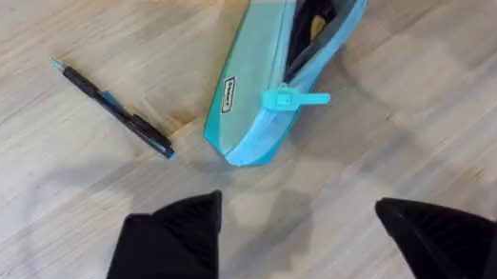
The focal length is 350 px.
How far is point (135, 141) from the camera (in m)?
0.345
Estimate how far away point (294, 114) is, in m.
0.371
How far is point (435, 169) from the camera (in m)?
0.419
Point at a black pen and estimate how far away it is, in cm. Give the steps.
Location: (136, 124)
Edge pixels: (55, 59), (174, 154)
Size in the image = √((174 − 55)² + (154 − 59)²) = 152 px
True size ≈ 14.6 cm
Distance = focal length × true size ÷ size in the image = 350 × 14.6 ÷ 152 = 33.6 cm
